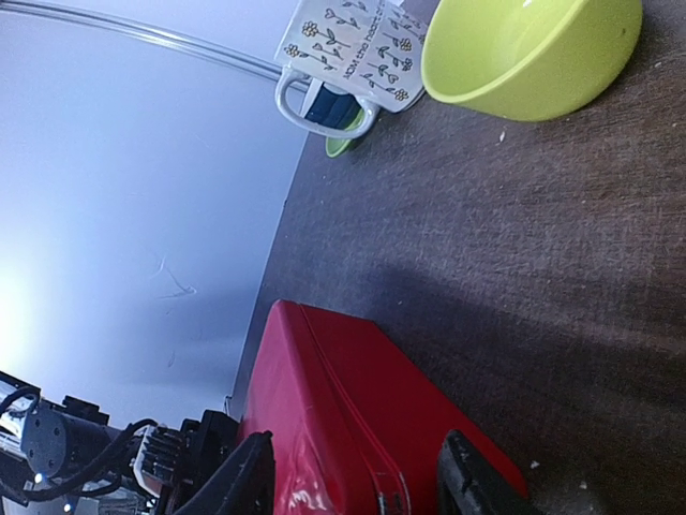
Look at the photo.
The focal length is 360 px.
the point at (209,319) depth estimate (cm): 71.8
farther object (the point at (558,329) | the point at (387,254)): point at (387,254)
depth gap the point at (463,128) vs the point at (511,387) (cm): 8.2
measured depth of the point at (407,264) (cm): 22.4
